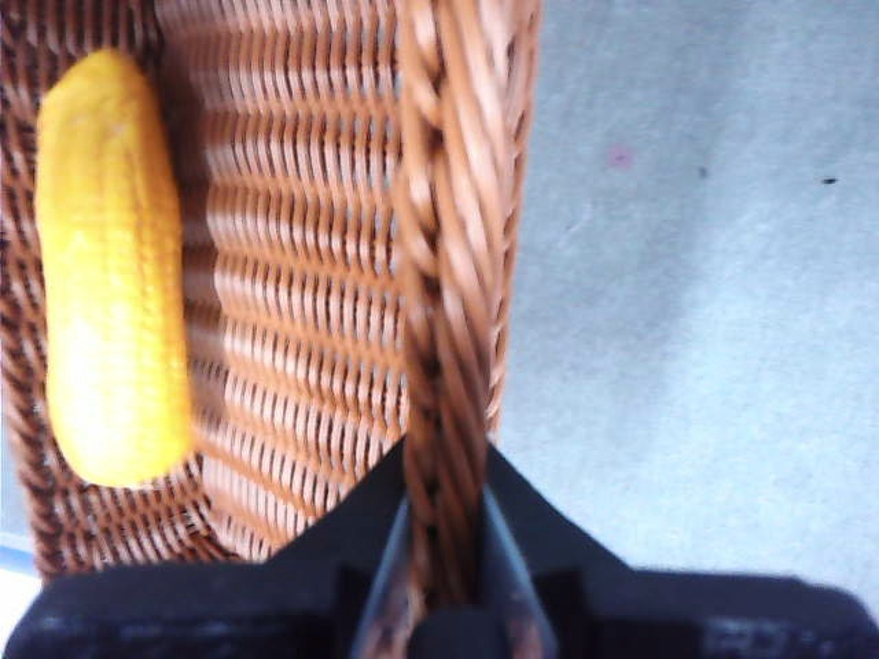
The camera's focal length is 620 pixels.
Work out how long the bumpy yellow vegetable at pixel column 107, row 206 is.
Estimated 149 millimeters.

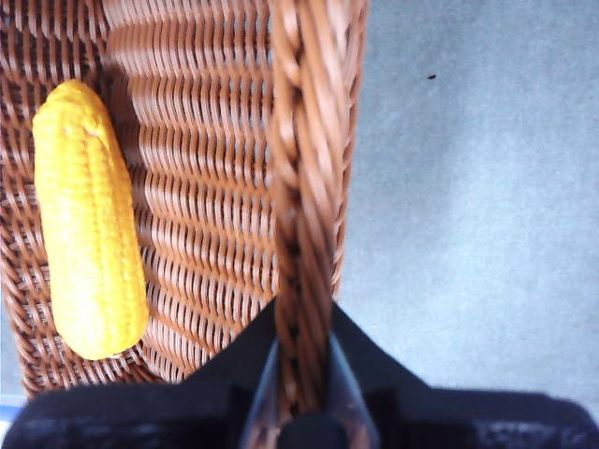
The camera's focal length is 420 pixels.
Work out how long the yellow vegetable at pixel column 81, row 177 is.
Estimated 139 millimeters.

